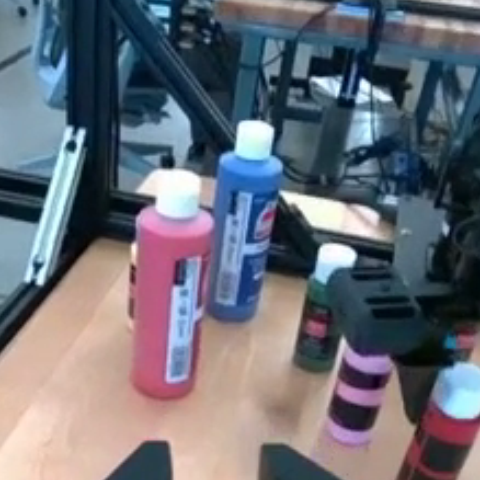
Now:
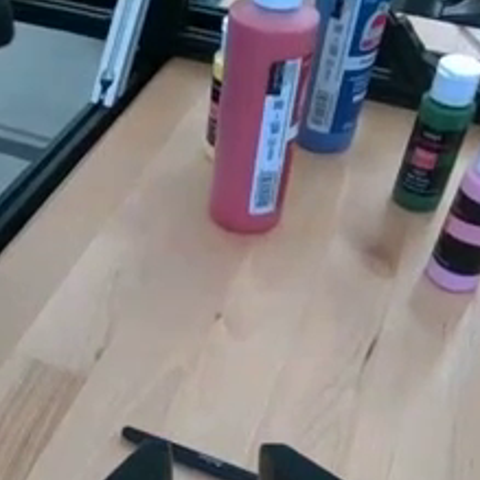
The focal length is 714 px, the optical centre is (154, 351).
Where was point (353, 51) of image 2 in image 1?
[249, 240]
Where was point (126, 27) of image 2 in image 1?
[55, 215]
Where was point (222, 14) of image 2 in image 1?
[139, 203]
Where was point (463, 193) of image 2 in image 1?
[346, 362]
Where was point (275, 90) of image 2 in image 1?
[180, 282]
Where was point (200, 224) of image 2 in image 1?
[123, 391]
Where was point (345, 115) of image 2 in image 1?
[248, 290]
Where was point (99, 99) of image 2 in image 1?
[32, 279]
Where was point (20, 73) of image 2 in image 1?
out of view
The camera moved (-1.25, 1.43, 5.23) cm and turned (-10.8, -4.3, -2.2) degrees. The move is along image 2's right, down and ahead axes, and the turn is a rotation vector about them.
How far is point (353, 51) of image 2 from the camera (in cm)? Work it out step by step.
Same point in image 1: (249, 240)
Lens distortion: small
Corrected for the turn = (249, 240) rotated by (10.8, 4.3, 2.2) degrees = (318, 99)
Parallax in y = 99 - 51 = 48 px
Pixels from centre = 99 - 351 = -252 px
Depth = (focal length × move down - pixels from centre × move ahead) / parallax = (714 × 1.43 - (-252) × 5.23) / 48 = (1021.02 - (-1317.96)) / 48 = 2338.98 / 48 = 48.7 cm
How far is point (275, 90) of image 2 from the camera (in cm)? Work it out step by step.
Same point in image 1: (180, 282)
Lens distortion: small
Corrected for the turn = (180, 282) rotated by (10.8, 4.3, 2.2) degrees = (241, 143)
Parallax in y = 143 - 90 = 53 px
Pixels from centre = 143 - 351 = -208 px
Depth = (focal length × move down - pixels from centre × move ahead) / parallax = (714 × 1.43 - (-208) × 5.23) / 53 = (1021.02 - (-1087.84)) / 53 = 2108.86 / 53 = 39.8 cm
